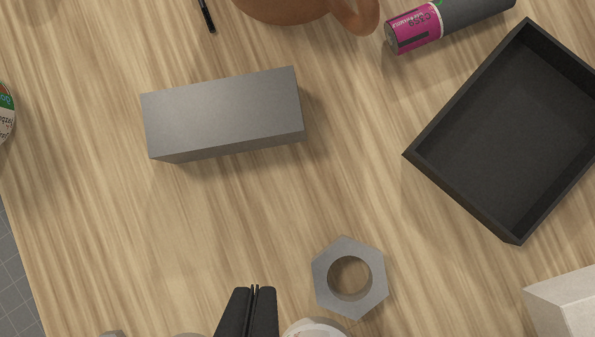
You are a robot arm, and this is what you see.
<question>how far do the fingers have to go forward to get to pixel (288,320)
In inches, please. Roughly is fine.</question>
<answer>4 in</answer>
<question>Can you confirm the battery lies to the right of the end effector? Answer yes or no.</question>
<answer>yes</answer>
<question>For alignment with the bolt, would you move the gripper left or right?</question>
<answer>left</answer>
<question>Is the gripper going to be short of the block seen at (224,116) even after moving 2 in in the direction it points? Answer yes or no.</question>
<answer>yes</answer>
